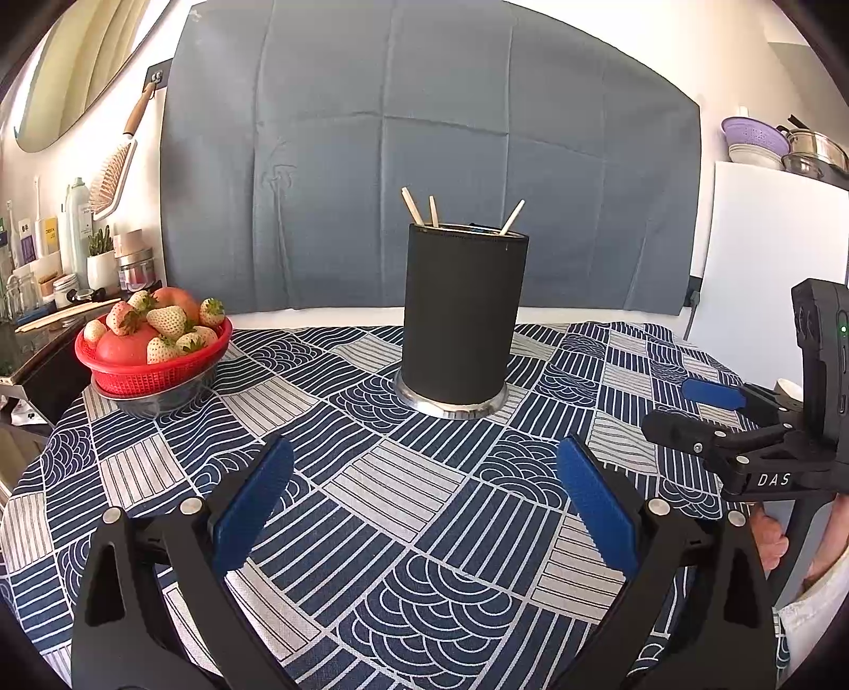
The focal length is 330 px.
Query: How wide should I open the fingers to get around the tall black utensil holder at pixel x=460, y=315?
Result: Approximately 96 millimeters.
Query: Given the blue-grey padded panel at pixel x=424, y=132 and the tall black utensil holder at pixel x=460, y=315, return the one closer to the camera.
Result: The tall black utensil holder.
Query: What's the 3D distance the blue-grey padded panel at pixel x=424, y=132 to the tall black utensil holder at pixel x=460, y=315?
Result: Approximately 342 millimeters.
